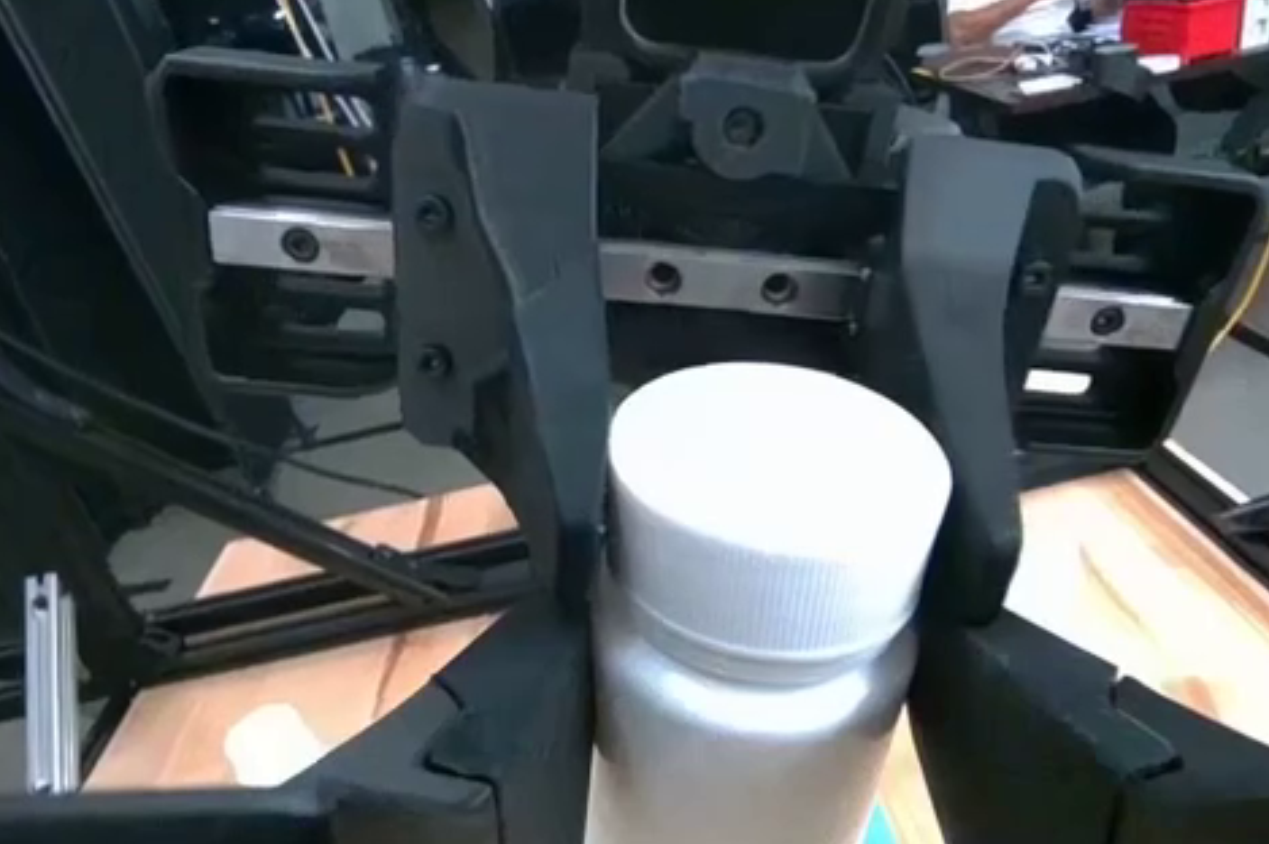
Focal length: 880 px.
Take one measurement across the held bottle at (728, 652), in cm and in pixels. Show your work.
Physical span: about 3.2 cm
Endpoints: (592, 640), (913, 669)
Span in pixels = sqrt((913 - 592)^2 + (669 - 640)^2) = 322 px
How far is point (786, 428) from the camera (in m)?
0.086
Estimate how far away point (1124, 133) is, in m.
2.436
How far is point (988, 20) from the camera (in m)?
2.584
